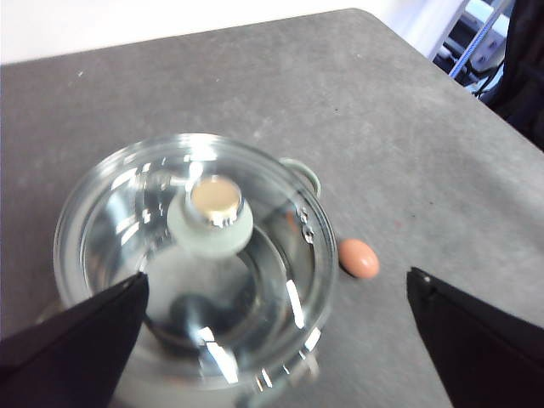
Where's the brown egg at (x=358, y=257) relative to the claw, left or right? Right.
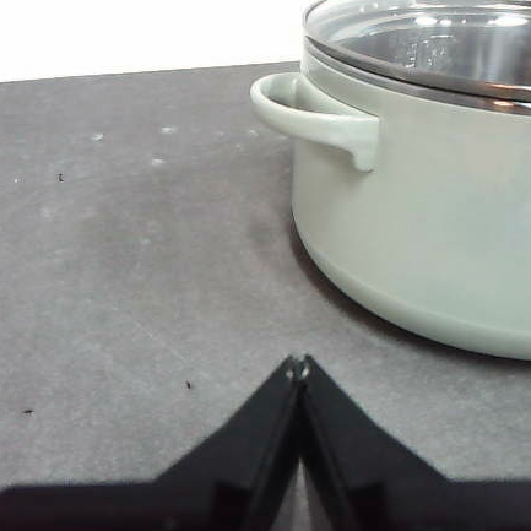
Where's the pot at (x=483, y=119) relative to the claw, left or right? Right.
